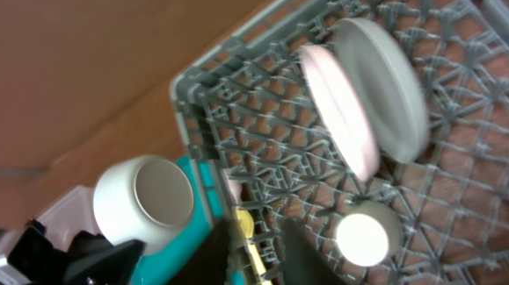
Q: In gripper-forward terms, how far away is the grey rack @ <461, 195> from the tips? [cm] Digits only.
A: 22.3
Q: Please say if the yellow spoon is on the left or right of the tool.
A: left
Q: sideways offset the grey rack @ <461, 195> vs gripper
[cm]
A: 26.5 to the right
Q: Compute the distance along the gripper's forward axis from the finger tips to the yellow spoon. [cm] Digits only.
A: 30.0
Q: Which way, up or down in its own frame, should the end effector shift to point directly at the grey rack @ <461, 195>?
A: down
